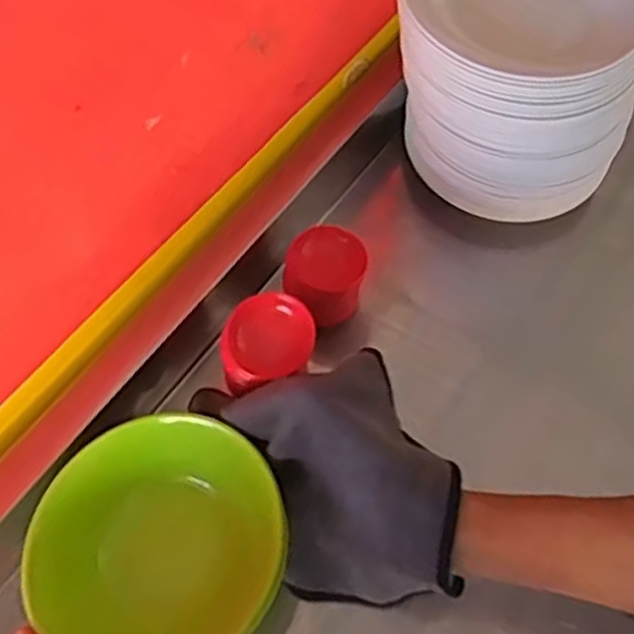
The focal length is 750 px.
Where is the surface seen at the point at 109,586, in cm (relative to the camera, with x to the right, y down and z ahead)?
(-14.3, 18.5, 59.0)

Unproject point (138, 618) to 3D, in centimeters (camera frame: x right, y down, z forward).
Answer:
(-12.2, 20.8, 59.2)

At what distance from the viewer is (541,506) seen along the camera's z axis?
1.630 feet

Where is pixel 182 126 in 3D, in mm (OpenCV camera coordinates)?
(-104, -151, 588)

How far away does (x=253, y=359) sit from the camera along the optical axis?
0.618 metres

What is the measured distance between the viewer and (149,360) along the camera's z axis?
0.778 m

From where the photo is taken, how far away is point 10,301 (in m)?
0.543

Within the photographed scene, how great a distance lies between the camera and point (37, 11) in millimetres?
411

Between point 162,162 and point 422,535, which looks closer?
point 422,535

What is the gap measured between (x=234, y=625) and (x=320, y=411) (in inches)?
7.64

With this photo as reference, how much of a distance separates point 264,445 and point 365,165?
407 mm

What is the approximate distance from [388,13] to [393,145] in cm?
23.0

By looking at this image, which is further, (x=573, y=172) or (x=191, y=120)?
(x=573, y=172)

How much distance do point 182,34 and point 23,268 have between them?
19.3 cm

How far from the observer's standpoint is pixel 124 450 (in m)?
0.606

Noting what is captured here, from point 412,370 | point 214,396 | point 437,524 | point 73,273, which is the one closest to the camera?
point 437,524

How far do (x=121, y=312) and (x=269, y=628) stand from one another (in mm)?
320

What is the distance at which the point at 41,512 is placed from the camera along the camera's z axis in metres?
0.582

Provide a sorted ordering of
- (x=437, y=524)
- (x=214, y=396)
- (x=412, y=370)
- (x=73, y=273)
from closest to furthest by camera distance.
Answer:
(x=437, y=524) < (x=73, y=273) < (x=214, y=396) < (x=412, y=370)

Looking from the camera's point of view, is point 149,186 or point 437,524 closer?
point 437,524

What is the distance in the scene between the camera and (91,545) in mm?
591

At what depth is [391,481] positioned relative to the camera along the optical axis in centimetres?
51.9

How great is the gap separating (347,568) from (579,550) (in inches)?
8.32
